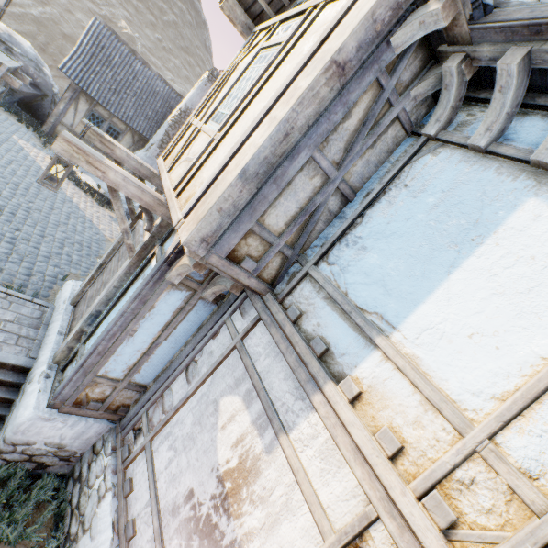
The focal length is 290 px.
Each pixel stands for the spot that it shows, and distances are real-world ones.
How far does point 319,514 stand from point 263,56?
514 centimetres

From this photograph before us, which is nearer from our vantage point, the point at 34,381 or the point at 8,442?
the point at 8,442

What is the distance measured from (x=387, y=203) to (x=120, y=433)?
4.59 meters

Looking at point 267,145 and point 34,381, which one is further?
point 34,381

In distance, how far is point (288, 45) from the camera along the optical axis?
11.4ft

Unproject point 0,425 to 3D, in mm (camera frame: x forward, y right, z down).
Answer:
(4046, -3688, 2040)

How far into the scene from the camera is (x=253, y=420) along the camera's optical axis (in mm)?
2878

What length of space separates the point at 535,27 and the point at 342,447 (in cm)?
328

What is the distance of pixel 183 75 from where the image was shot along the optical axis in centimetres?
7668

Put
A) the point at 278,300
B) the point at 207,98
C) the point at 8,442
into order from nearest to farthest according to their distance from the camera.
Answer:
the point at 278,300 < the point at 8,442 < the point at 207,98

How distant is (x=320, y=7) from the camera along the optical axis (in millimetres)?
3169

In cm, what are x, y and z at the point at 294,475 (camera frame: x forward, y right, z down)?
(237, 16, 162)

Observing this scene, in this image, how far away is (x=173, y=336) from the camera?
4031mm

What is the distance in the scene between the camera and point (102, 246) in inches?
397

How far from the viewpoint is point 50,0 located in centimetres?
4177

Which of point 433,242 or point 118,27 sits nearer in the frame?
point 433,242

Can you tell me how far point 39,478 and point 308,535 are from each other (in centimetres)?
406

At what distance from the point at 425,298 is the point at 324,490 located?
5.40 feet

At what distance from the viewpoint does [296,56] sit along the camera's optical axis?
3098mm

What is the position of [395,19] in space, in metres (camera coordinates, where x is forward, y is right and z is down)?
(2.49, 1.05, -2.19)

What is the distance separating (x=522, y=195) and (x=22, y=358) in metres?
6.29

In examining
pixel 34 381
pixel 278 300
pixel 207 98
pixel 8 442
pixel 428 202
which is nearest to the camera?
pixel 428 202

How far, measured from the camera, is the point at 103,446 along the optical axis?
4080 mm
